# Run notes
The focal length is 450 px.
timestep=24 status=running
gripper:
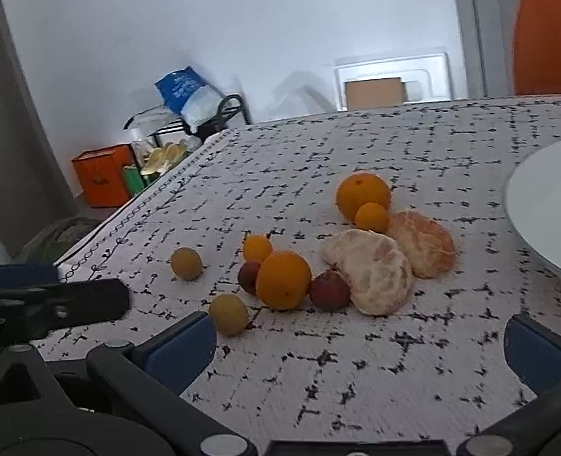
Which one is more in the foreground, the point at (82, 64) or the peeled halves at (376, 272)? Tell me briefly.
Closer: the peeled halves at (376, 272)
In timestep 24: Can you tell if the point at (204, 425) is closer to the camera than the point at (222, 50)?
Yes.
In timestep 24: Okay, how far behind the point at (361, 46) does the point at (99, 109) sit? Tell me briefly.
About 0.73 m further away.
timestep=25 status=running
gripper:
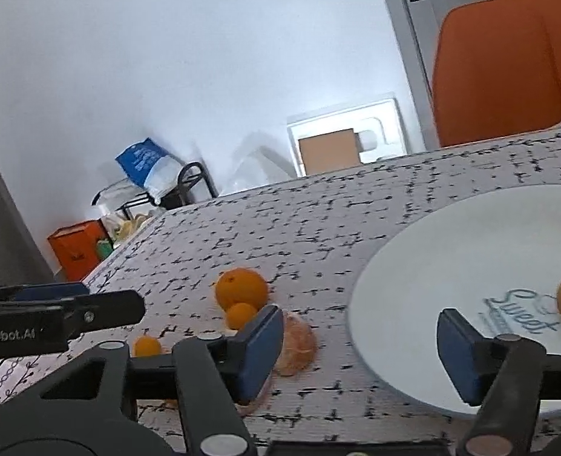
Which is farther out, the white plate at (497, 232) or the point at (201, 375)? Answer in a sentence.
The white plate at (497, 232) is the farther one.
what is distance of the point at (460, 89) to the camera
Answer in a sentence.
It's roughly 0.66 m from the lens.
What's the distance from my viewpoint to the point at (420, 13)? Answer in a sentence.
It's about 1.47 m away.
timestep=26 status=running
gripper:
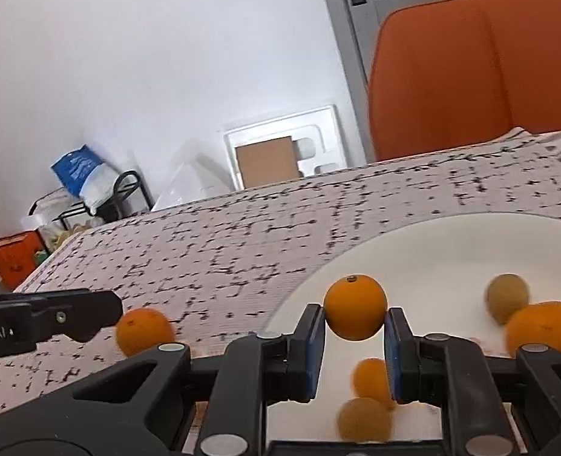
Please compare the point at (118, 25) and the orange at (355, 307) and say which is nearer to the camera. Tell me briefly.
Should be the orange at (355, 307).
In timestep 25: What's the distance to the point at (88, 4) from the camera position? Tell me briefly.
1.88 m or so.
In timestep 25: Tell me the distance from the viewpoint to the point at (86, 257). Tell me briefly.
2.48 m.
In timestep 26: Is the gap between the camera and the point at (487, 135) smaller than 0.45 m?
No.
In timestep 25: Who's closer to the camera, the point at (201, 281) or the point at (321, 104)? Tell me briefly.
The point at (201, 281).
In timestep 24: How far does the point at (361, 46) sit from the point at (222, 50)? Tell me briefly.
Straight line: 0.66 m.
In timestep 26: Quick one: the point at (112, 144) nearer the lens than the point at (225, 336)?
No.
